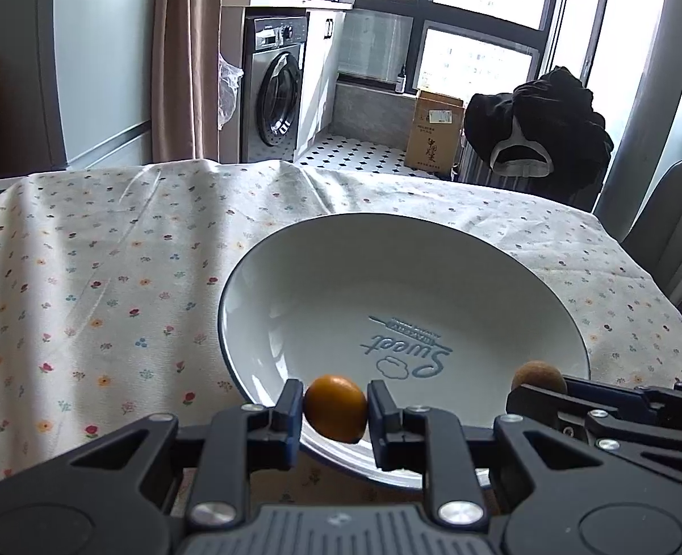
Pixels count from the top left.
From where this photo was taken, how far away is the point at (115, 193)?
Estimated at 35.6 cm.
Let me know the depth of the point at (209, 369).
The camera is 21.2 cm from the point at (209, 369).
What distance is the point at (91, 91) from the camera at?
Roughly 74.2 cm.
